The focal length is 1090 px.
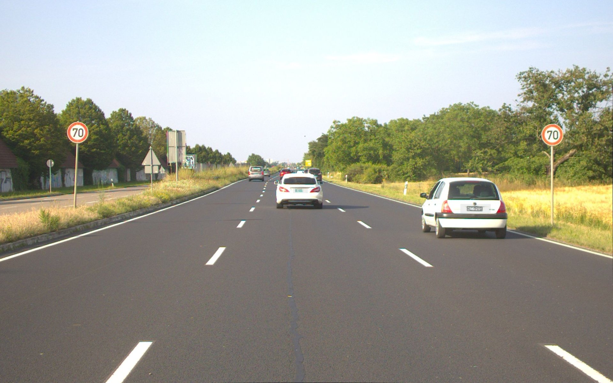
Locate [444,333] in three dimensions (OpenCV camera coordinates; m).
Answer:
(1.34, 1.39, 10.48)

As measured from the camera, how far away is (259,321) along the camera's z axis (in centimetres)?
1102

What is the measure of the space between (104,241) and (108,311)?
11479mm

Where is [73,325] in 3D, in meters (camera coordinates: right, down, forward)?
(-2.29, 1.36, 10.87)

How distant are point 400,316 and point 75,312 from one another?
137 inches

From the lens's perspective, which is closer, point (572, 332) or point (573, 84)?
point (572, 332)

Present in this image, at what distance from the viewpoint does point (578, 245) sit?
74.2 feet

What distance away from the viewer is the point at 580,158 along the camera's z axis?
244 feet

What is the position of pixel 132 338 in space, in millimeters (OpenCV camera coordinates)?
(-1577, 1370, 10003)

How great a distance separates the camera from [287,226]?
97.2 feet

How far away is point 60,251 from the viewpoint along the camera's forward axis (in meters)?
20.3

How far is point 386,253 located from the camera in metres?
20.1

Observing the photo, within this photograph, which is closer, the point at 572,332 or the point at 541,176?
the point at 572,332

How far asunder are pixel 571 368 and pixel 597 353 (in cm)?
98

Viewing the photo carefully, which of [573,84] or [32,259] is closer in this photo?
[32,259]

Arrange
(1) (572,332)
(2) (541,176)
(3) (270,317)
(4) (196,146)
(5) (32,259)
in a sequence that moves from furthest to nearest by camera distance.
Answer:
(4) (196,146) → (2) (541,176) → (5) (32,259) → (3) (270,317) → (1) (572,332)

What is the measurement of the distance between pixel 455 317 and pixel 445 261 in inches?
271

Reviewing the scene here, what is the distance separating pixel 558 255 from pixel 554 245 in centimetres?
302

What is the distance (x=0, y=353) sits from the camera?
30.0 feet

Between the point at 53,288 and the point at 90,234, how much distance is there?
444 inches

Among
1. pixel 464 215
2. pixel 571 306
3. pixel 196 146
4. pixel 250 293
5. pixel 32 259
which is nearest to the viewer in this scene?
pixel 571 306

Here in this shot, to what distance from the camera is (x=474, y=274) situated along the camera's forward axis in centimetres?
1652

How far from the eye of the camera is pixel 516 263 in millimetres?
18513
